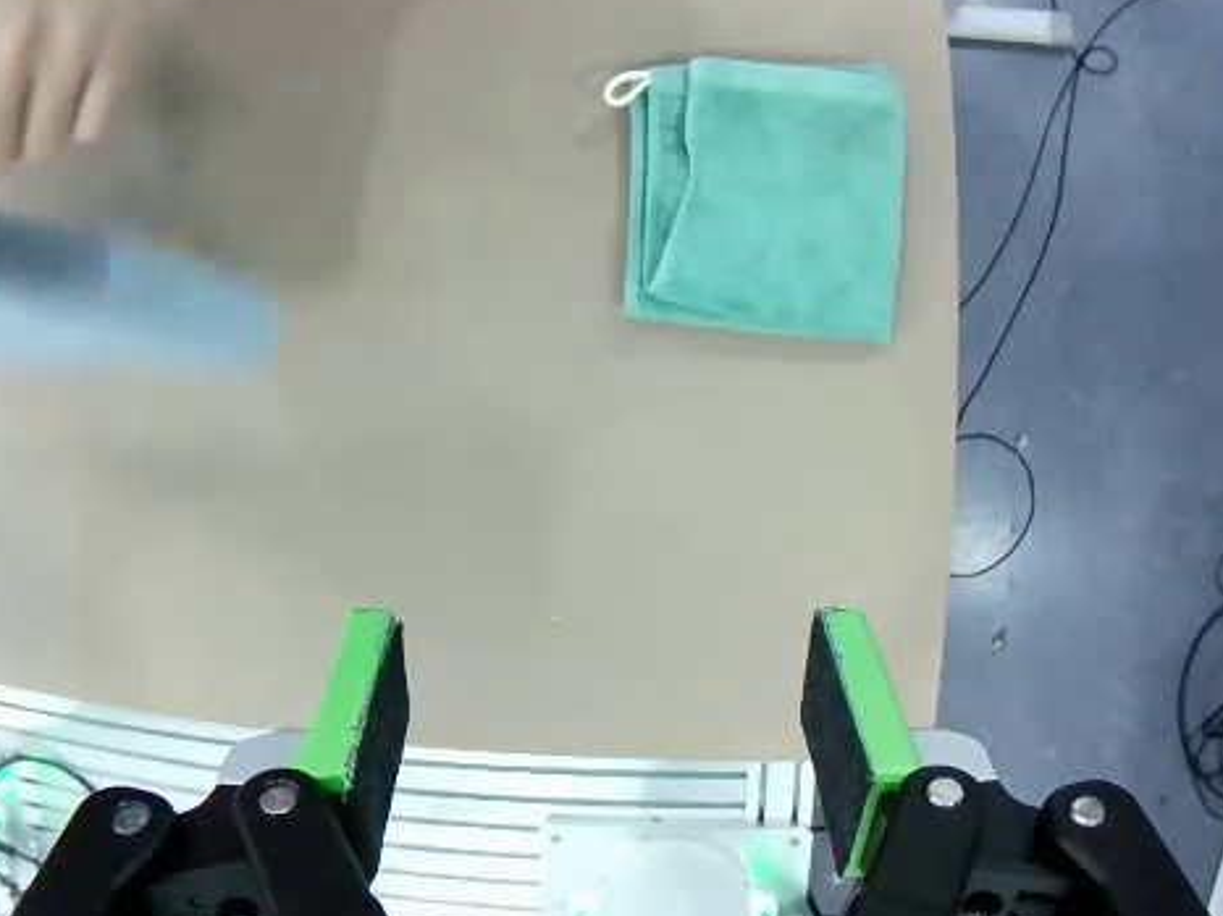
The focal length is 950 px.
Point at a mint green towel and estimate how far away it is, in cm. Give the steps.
Pixel: (767, 164)
Edge pixels: (632, 192), (902, 206)
Span in the image = √((902 - 632)² + (206 - 192)²) = 270 px
Real span ≈ 17.6 cm
Depth = focal length × real span / span in the image = 950 × 17.6 / 270 = 61.9 cm
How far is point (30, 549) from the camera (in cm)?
69.7
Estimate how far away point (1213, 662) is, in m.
1.45
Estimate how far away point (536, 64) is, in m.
0.63
